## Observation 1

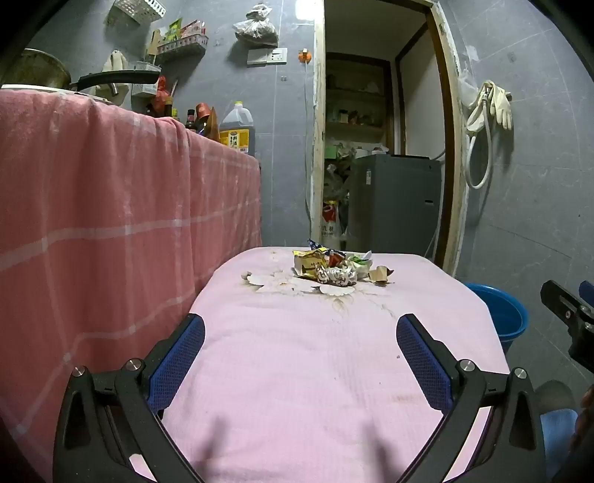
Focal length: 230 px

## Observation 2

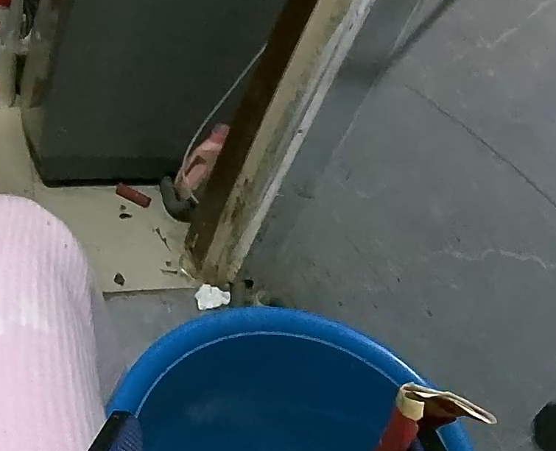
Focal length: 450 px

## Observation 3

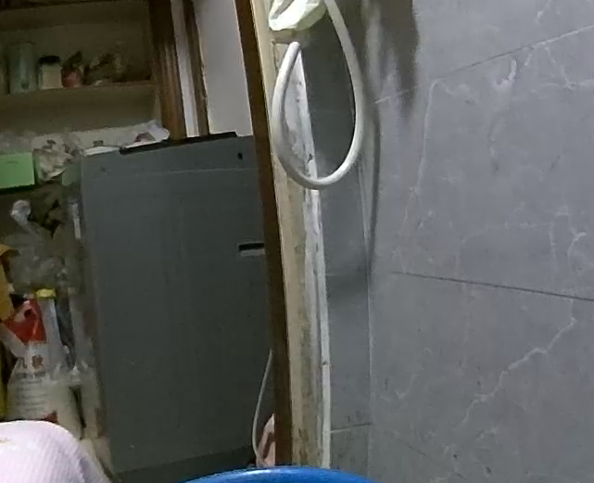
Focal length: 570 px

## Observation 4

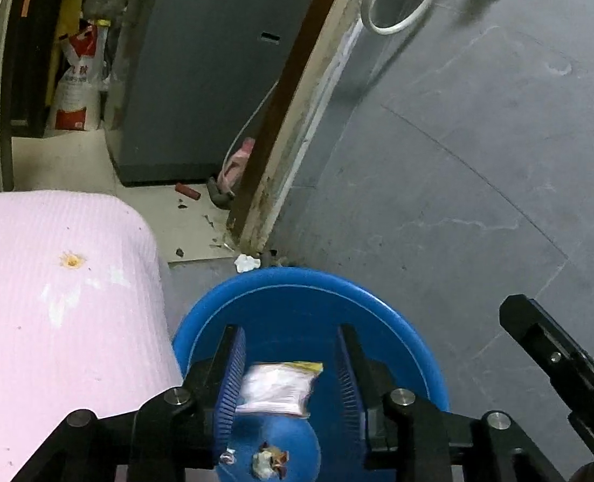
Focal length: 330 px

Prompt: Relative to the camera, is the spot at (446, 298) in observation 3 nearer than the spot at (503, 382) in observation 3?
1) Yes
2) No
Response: 2)

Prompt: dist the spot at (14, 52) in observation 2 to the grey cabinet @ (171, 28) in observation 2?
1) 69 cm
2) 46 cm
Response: 1)

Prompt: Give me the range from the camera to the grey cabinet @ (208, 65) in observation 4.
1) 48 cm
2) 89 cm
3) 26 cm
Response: 2)

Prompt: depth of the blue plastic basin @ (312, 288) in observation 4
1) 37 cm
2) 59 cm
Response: 1)

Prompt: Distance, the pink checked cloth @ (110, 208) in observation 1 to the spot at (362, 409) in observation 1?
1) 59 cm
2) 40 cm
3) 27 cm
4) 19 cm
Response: 3)

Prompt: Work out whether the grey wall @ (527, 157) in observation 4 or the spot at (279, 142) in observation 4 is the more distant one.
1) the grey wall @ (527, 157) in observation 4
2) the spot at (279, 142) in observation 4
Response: 2)

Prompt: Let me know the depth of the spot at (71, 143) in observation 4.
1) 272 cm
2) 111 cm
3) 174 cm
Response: 2)

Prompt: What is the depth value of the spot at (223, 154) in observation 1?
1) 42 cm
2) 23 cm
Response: 1)

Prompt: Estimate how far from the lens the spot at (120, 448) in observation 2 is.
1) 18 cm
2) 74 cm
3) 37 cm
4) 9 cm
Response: 4)

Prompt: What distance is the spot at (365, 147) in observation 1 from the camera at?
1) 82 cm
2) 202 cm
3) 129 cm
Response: 2)

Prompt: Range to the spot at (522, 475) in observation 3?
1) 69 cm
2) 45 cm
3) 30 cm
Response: 1)

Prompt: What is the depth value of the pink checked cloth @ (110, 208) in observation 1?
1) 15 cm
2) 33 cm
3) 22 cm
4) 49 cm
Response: 1)

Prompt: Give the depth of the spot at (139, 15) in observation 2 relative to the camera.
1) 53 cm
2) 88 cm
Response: 2)

